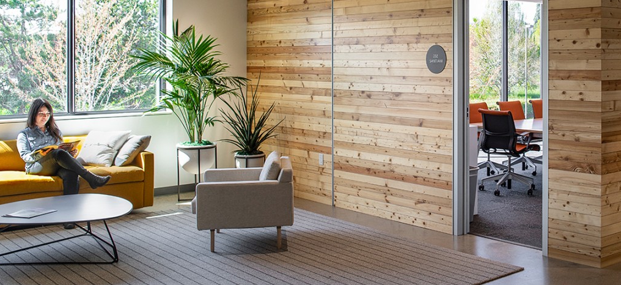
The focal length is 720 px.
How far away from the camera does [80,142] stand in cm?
786

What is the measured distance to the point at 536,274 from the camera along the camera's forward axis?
515 cm

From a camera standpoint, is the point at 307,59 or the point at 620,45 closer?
the point at 620,45

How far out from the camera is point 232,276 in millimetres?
5293

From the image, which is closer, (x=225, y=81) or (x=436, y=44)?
(x=436, y=44)

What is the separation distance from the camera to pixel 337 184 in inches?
306

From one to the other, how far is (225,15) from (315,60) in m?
1.63

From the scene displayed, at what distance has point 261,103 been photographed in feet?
29.4

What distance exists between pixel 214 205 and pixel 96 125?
2.97 meters

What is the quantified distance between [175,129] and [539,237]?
451 centimetres

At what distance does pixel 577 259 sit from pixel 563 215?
13.4 inches

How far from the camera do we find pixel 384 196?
7.18 meters

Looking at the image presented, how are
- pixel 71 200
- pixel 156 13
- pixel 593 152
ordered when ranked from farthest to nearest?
1. pixel 156 13
2. pixel 71 200
3. pixel 593 152

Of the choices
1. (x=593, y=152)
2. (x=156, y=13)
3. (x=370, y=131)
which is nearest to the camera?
(x=593, y=152)

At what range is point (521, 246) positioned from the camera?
599 cm

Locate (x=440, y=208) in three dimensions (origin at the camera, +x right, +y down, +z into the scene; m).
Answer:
(1.19, 0.60, 6.54)

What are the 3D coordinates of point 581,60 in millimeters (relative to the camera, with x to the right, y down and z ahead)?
(2029, -610, 5279)

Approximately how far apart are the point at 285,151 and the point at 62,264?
3426 millimetres

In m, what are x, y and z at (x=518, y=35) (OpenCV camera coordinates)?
(3.63, -1.87, 12.34)

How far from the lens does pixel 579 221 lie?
5.39 metres

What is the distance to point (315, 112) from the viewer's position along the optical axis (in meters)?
8.03

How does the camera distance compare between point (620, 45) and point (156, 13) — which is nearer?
point (620, 45)

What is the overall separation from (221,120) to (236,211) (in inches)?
131
